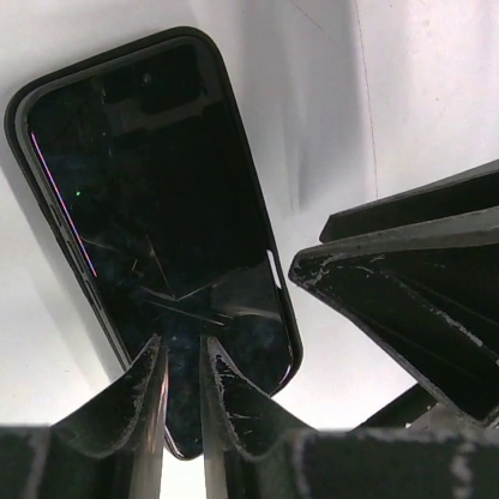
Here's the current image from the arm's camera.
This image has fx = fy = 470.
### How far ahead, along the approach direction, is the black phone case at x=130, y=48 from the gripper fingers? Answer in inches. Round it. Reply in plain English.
The gripper's remaining advance to be level with the black phone case is 3 inches.

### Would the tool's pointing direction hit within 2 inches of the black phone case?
Nope

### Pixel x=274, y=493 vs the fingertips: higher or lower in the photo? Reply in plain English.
Pixel x=274, y=493 is lower in the photo.

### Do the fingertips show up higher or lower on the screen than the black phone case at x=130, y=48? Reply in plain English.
The fingertips are lower in the picture.

